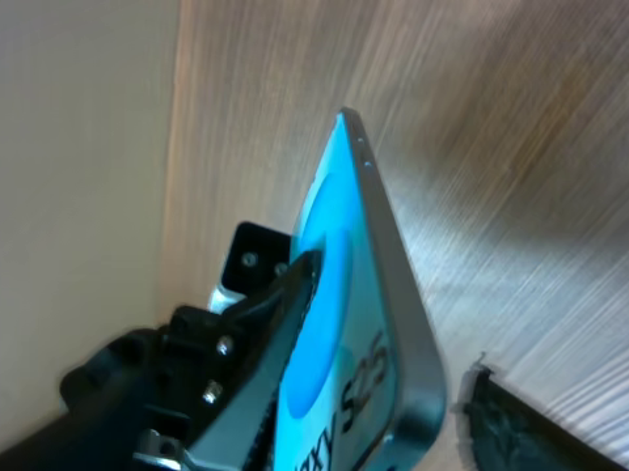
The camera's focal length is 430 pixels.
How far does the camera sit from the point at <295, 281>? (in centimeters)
Estimated at 13.1 cm.
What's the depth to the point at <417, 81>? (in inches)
Depth: 12.6 in.
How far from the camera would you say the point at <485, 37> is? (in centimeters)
Estimated at 28.0 cm.
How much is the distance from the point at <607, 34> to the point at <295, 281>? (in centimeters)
Approximately 24.0 cm.
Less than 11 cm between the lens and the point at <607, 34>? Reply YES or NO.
NO
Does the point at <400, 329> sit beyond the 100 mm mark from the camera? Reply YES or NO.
NO
